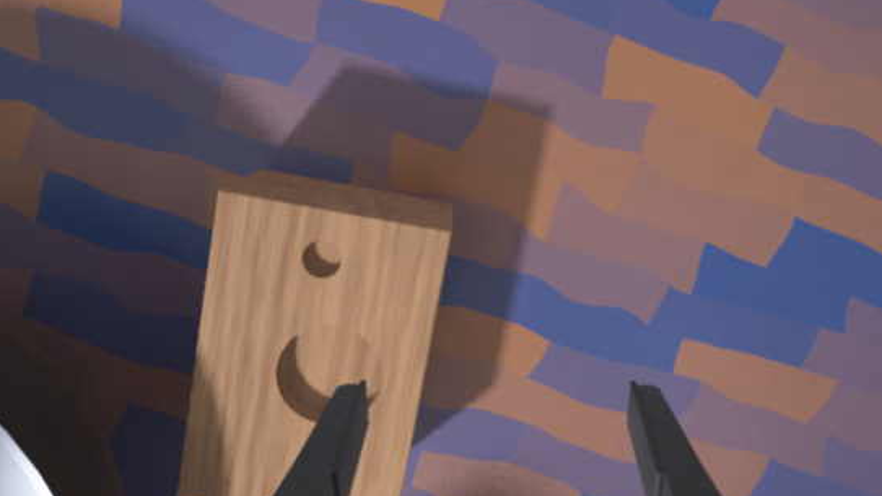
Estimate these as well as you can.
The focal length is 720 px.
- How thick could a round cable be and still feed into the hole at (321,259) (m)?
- 0.01 meters
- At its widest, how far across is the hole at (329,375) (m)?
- 0.03 meters
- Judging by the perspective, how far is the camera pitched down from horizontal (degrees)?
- 77 degrees
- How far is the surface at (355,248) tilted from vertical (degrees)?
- 90 degrees
